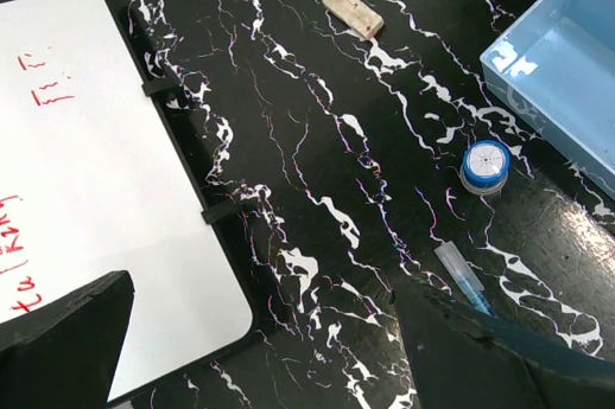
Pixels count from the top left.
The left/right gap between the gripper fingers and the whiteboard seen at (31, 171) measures 0.210 m left.
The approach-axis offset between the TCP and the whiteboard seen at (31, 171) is 0.215 m.
